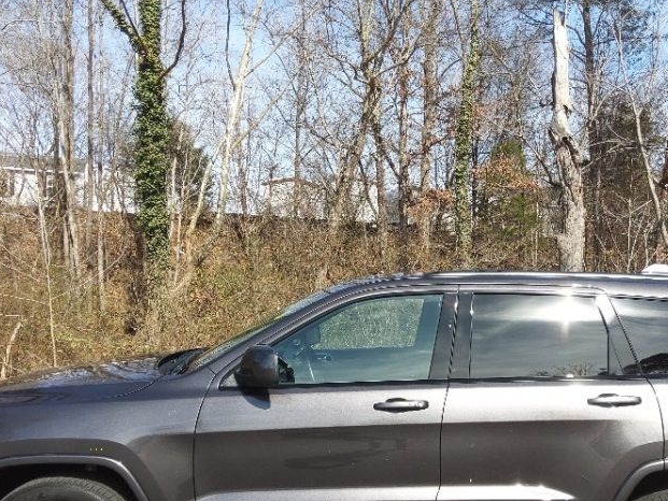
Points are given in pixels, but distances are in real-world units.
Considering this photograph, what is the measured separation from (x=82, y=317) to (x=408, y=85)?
11.5 m

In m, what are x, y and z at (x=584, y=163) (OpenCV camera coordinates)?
(5.99, -2.07, 18.25)

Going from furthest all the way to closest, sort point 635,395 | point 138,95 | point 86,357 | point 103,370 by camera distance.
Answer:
point 138,95
point 86,357
point 103,370
point 635,395

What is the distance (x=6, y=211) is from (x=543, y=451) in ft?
60.2

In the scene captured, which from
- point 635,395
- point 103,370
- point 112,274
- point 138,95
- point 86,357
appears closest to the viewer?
point 635,395

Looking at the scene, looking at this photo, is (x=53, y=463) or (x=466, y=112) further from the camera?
(x=466, y=112)

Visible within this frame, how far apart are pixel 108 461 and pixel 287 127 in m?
21.8

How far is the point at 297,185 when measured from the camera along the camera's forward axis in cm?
2293

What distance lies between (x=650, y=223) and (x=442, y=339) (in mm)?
19004

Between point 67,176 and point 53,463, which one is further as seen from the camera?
point 67,176

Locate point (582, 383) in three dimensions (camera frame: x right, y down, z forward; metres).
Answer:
(1.18, 0.63, 3.58)

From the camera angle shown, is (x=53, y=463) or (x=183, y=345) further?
(x=183, y=345)

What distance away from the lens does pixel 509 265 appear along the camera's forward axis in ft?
66.8

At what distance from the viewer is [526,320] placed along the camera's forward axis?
379 centimetres

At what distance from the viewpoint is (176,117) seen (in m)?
23.5

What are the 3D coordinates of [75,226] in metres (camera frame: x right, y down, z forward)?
(-7.85, -0.71, 24.35)

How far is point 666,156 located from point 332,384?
17520 millimetres

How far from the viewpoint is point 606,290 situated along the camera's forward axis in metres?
3.83

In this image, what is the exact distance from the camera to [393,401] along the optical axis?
141 inches

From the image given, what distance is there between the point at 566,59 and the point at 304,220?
403 inches

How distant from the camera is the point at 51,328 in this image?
41.1ft

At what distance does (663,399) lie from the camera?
11.5ft

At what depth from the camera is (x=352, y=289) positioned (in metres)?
3.99
